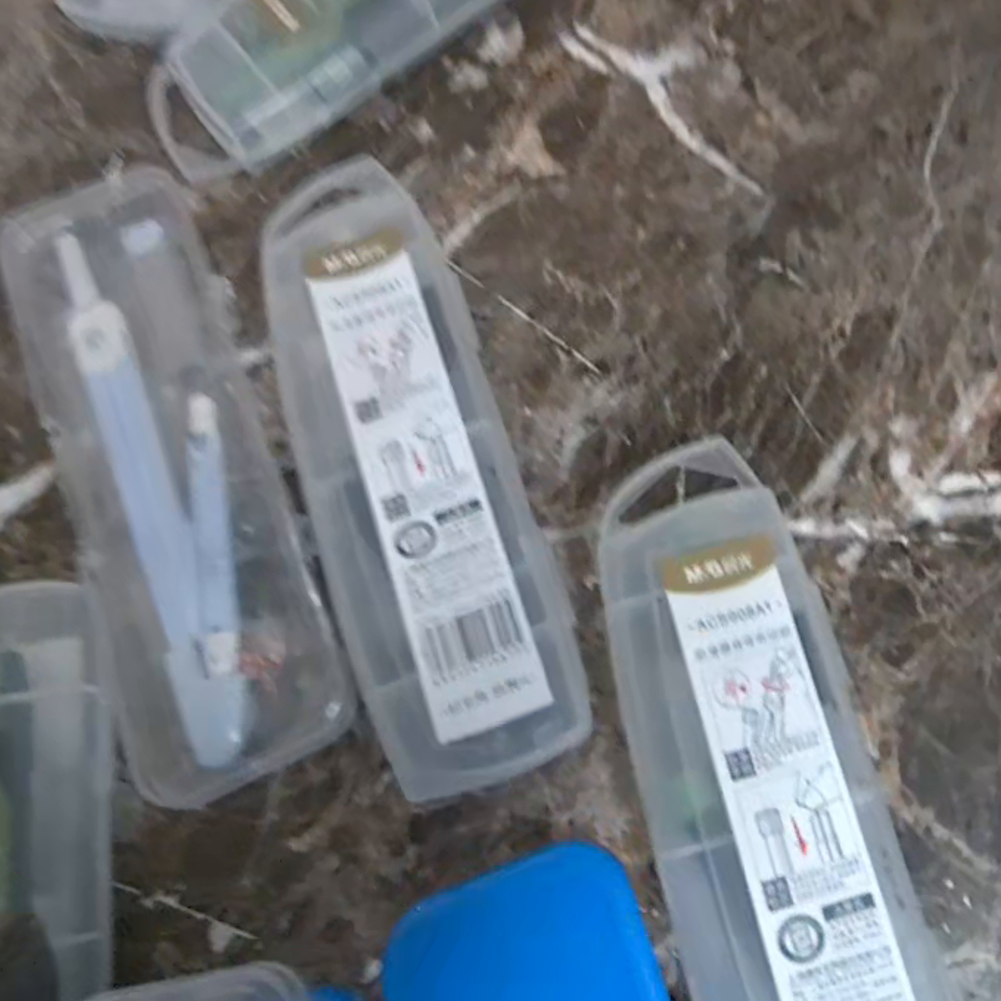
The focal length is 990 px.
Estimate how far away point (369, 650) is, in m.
0.204
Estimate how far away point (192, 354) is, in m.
0.232
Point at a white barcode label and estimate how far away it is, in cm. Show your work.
Pixel: (472, 647)
Opposite edges: (343, 246), (499, 726)
Size in the image = √((499 - 343)² + (726 - 246)²) = 505 px
True size ≈ 10.7 cm
Depth = focal length × true size / size in the image = 990 × 10.7 / 505 = 21.0 cm
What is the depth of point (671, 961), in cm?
20.0
